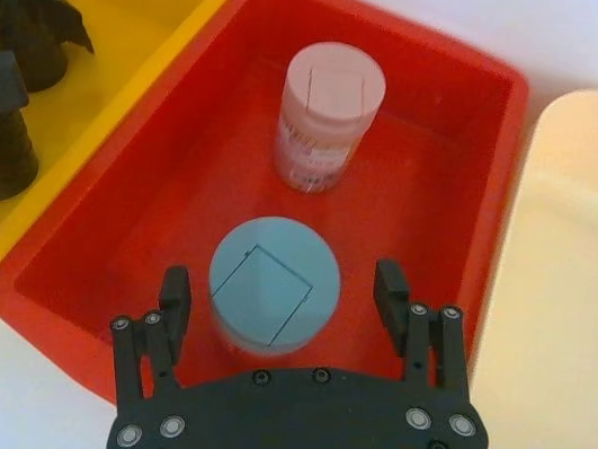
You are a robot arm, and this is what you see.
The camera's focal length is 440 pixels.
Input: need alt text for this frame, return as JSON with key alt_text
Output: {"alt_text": "Robot gripper above a red bin holding two lidded containers, with a yellow bin and a cream bin on either side"}
Input: Set the gripper width for the blue-lidded jar at (274, 285): how wide is it, in millimetres?
Output: 50 millimeters
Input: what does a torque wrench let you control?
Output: How tightly a fastener is turned
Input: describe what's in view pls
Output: A black two-fingered gripper is over a red bin with a blue-lidded container and a pinkish-white one in it, between a yellow bin with dark objects and a cream bin.
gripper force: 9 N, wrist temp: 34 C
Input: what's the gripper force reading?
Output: 9 N
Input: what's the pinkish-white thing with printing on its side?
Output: It looks like a small plastic bottle or tub with a pale lid and a printed label.
